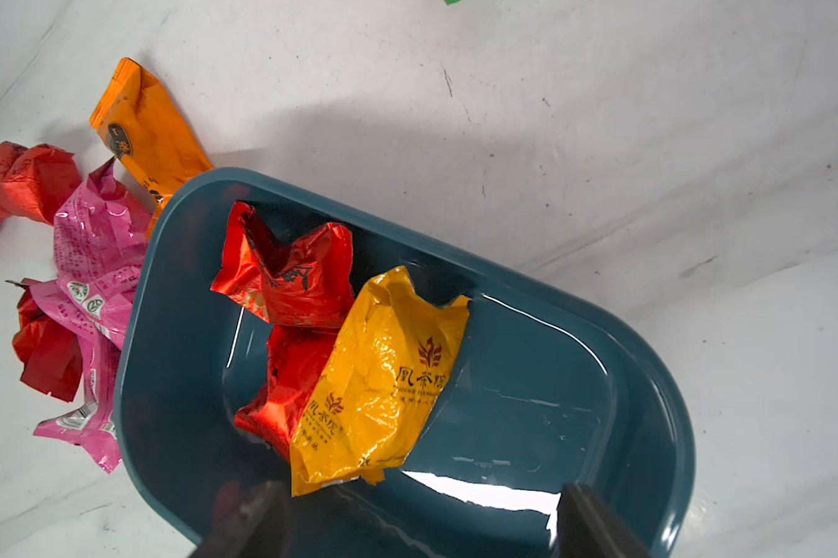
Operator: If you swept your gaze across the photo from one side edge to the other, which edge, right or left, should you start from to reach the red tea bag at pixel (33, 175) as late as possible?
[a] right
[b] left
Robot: a
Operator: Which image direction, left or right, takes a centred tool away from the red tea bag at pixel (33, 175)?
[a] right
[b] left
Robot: a
